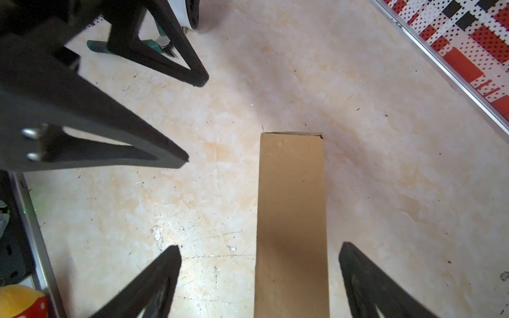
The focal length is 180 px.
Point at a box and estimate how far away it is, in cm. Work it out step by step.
Position in the image: (290, 272)
Edge pixels: (257, 225), (326, 225)
Size in the image = 326 − 257 = 69 px
True size ≈ 4.8 cm
Depth = focal length × true size / size in the image = 180 × 4.8 / 69 = 12.5 cm
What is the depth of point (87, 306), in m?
0.256
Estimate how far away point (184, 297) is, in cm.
25.5
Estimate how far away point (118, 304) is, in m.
0.063
